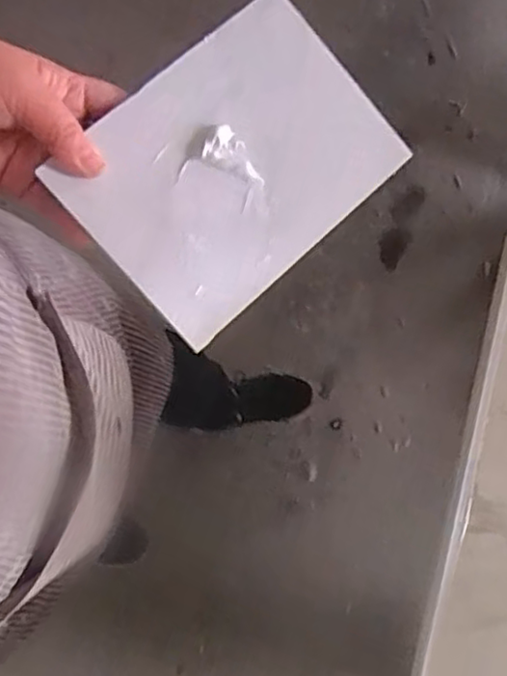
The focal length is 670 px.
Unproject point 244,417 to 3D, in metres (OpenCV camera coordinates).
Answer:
(-0.016, 0.144, 1.209)

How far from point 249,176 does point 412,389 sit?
1.011 m

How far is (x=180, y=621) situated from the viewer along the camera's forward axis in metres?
1.202

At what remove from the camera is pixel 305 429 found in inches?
52.21

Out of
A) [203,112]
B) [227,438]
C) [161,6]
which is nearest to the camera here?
[203,112]

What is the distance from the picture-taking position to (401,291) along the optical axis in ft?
4.615

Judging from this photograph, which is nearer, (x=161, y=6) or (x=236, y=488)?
(x=236, y=488)

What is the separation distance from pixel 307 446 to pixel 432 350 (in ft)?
1.067

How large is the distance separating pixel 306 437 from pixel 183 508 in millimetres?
277

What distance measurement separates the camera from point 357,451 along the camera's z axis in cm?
131.7

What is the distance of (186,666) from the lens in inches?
46.44

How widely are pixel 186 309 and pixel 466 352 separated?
42.33 inches

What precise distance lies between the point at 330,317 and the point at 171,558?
570 millimetres

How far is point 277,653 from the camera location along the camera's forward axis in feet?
3.858

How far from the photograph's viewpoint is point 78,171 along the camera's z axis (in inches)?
14.74

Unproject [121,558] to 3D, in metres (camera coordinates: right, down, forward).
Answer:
(-0.230, 0.386, 1.164)

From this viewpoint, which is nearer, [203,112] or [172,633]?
[203,112]

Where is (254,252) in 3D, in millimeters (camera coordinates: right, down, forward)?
(1, -51, 399)

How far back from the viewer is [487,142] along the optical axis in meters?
1.445

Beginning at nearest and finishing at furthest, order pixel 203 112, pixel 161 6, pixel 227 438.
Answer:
pixel 203 112
pixel 227 438
pixel 161 6

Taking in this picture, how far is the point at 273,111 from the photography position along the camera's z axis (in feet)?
1.340

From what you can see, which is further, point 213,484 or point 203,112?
point 213,484

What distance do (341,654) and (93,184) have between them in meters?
1.039
